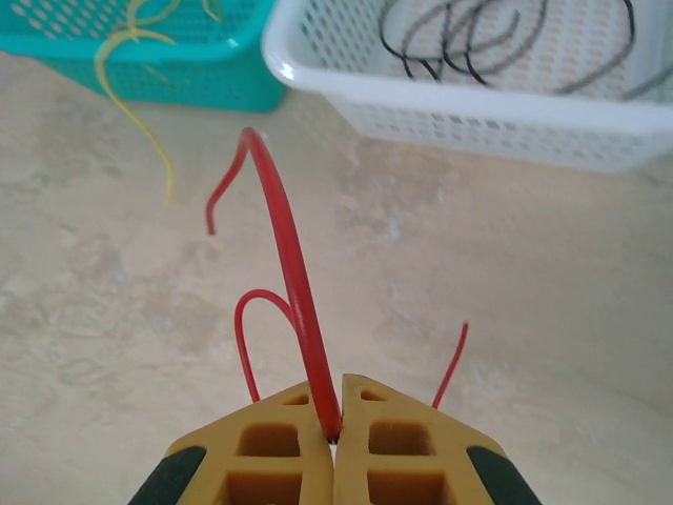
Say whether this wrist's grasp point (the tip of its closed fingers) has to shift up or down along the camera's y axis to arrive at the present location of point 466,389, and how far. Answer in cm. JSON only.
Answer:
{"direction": "down", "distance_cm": 5.1}

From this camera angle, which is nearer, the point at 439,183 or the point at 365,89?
the point at 365,89

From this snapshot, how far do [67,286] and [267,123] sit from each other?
0.216 metres

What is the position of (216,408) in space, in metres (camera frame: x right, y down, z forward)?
(-0.080, 0.108, 0.280)

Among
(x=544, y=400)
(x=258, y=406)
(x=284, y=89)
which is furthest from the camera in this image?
(x=284, y=89)

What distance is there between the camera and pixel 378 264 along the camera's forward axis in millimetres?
290

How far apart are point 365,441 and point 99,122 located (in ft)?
1.435

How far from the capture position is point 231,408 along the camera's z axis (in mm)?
278

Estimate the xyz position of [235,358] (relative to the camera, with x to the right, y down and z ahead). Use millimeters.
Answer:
(-69, 76, 290)

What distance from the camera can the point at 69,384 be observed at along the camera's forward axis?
31.1cm

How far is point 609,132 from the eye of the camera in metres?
0.180

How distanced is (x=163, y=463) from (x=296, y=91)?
344mm

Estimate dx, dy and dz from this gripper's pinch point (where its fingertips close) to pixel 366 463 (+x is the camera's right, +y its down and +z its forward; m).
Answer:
(0.004, -0.003, -0.033)

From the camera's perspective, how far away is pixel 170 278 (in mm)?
323

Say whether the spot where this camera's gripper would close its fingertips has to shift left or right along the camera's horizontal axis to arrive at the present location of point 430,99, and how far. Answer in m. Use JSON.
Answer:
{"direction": "right", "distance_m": 0.047}

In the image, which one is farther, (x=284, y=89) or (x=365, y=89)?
(x=284, y=89)

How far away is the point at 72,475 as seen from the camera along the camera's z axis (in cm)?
28.6

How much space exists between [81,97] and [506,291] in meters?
0.441

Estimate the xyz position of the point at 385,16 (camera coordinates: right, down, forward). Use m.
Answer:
(0.043, -0.196, 0.346)

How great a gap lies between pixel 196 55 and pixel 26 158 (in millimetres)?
273

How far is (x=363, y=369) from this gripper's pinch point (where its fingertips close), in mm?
180

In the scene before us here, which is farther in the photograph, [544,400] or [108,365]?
[108,365]

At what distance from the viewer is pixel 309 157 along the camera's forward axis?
1.093 ft

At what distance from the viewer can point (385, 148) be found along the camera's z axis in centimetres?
32.0

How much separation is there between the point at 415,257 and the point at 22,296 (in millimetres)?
330

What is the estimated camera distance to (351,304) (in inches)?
11.20

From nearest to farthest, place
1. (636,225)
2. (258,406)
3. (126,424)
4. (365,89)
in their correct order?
(258,406)
(365,89)
(636,225)
(126,424)
